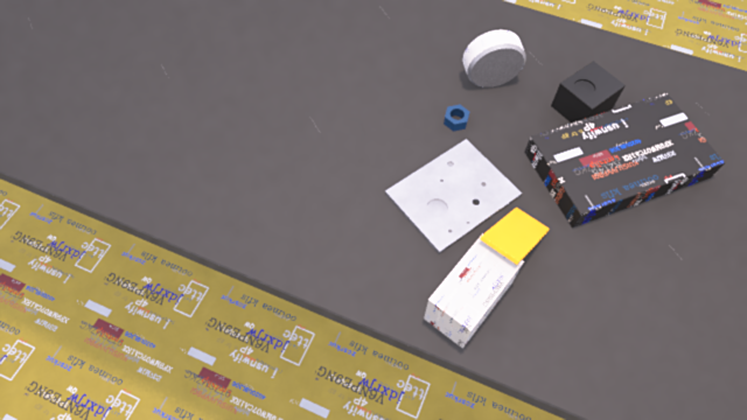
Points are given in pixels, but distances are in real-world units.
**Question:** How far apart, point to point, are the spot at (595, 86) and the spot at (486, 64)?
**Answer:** around 0.15 meters

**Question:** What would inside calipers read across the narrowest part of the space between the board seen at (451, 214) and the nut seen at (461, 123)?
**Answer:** around 0.02 meters

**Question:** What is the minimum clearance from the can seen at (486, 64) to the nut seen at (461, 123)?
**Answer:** around 0.04 meters

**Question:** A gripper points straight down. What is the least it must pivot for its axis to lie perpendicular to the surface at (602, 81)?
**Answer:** around 0 degrees

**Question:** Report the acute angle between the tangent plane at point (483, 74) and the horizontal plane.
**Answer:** around 90 degrees

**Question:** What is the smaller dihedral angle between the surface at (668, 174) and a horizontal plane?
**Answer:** around 1 degree

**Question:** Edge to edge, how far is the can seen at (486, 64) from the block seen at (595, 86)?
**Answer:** around 0.06 meters

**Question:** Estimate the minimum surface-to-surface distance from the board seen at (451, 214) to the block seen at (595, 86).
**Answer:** around 0.14 meters

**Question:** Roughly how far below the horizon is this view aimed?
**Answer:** around 60 degrees

